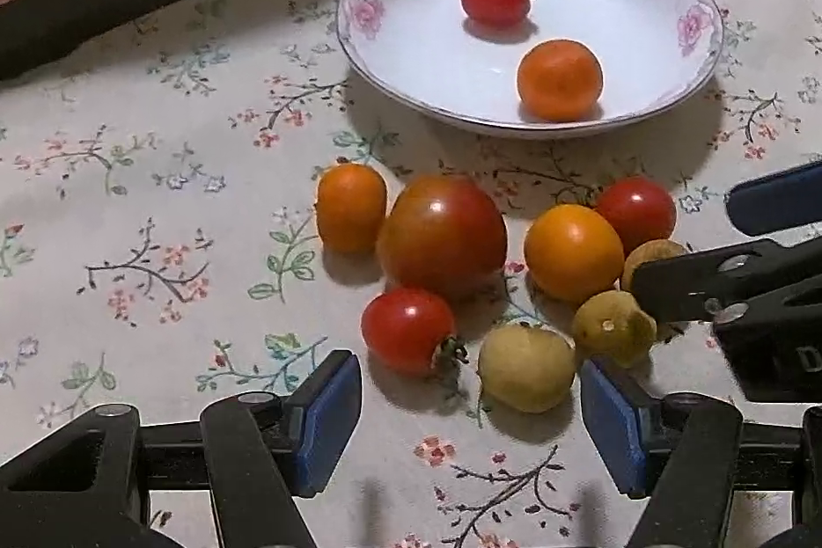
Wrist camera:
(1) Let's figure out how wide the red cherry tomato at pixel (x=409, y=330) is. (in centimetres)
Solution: 2.7 cm.
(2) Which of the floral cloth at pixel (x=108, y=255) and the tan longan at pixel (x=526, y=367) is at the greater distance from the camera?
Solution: The floral cloth.
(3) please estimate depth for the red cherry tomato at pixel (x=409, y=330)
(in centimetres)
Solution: 19.5 cm.
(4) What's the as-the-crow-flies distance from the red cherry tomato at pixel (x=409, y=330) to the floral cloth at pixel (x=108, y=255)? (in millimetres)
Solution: 137 mm.
